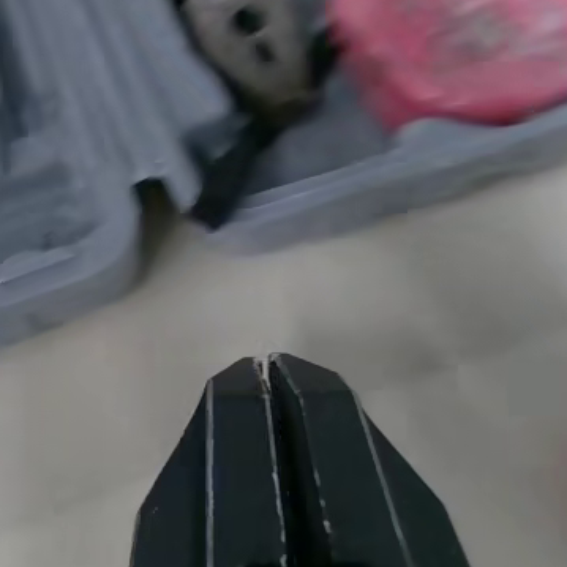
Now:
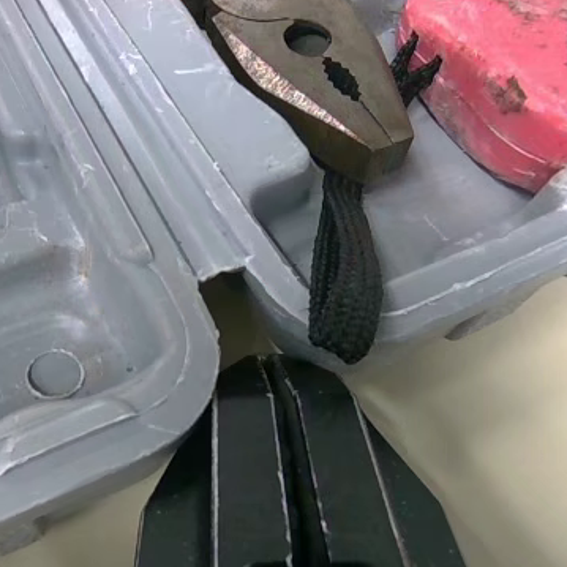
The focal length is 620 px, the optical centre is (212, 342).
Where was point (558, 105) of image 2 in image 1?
moved
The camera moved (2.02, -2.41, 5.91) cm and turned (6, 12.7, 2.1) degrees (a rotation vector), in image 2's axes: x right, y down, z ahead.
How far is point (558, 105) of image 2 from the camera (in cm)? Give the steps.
In image 1: it moved, so can't triangulate
Depth by eye ≈ 10.7 cm
